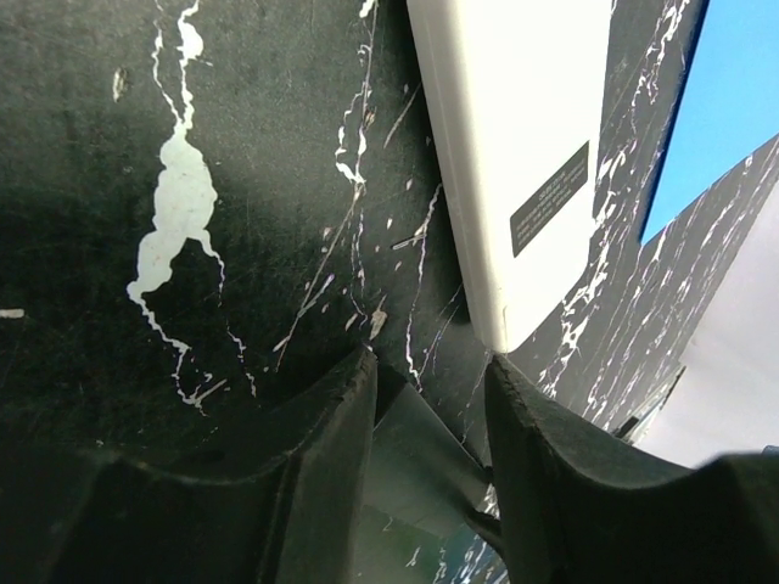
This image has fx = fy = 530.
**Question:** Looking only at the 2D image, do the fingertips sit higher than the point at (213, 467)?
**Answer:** Yes.

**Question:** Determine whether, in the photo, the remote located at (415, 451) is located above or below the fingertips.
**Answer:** In the photo, the remote located at (415, 451) is below the fingertips.

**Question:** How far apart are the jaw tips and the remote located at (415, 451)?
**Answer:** 2.4 inches from the fingertips.

